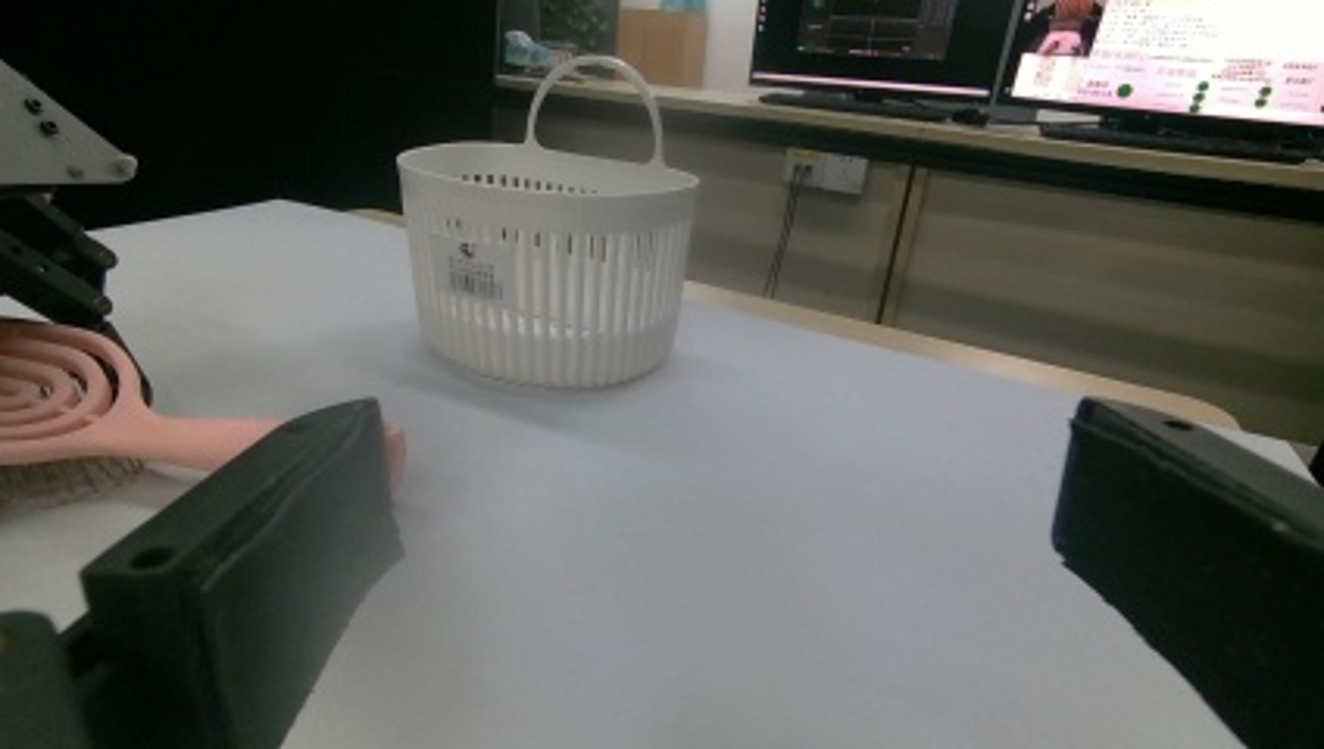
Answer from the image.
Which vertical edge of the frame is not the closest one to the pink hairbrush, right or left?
right
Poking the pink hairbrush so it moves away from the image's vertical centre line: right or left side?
right
